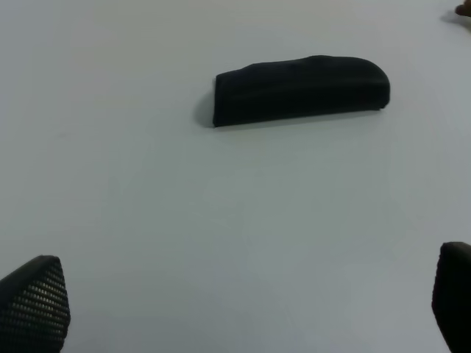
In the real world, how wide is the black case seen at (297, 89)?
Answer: ~6cm
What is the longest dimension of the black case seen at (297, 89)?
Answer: ~19cm
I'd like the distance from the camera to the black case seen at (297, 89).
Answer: ~44cm
